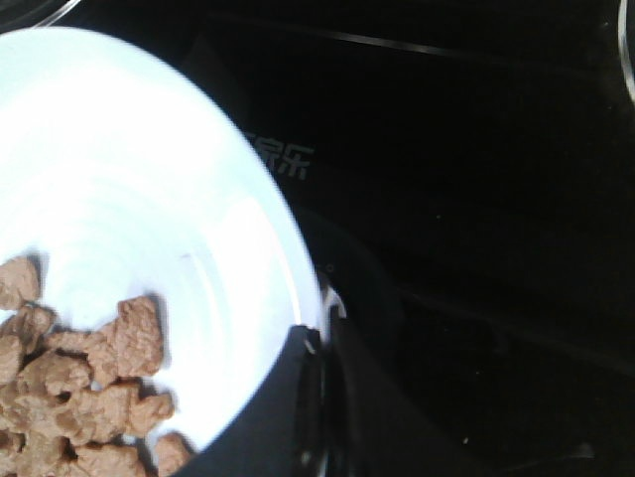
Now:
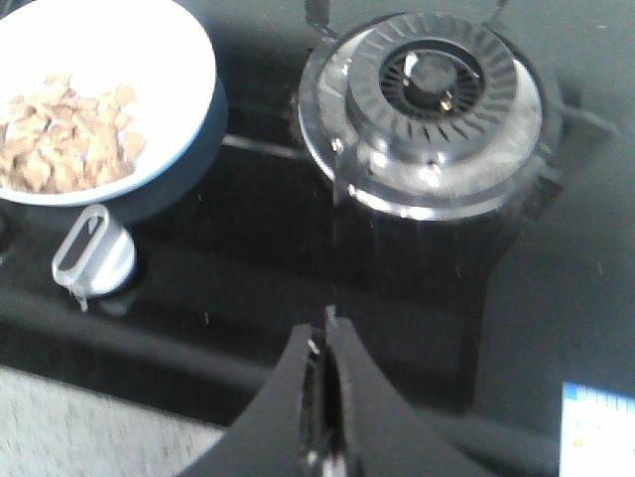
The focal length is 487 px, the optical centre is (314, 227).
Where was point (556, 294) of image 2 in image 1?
out of view
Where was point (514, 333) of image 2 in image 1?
out of view
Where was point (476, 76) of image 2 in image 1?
out of view
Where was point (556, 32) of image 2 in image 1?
out of view
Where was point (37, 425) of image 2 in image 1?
out of view
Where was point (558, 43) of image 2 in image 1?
out of view
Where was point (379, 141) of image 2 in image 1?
out of view
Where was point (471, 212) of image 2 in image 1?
out of view
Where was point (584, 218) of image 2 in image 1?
out of view
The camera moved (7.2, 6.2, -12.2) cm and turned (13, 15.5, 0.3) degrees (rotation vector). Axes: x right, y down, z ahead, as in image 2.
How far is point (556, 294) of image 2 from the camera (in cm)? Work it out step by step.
Same point in image 1: out of view, so can't triangulate
Depth ~ 29.0 cm
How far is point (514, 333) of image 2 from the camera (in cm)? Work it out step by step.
Same point in image 1: out of view, so can't triangulate
Depth ~ 28.0 cm
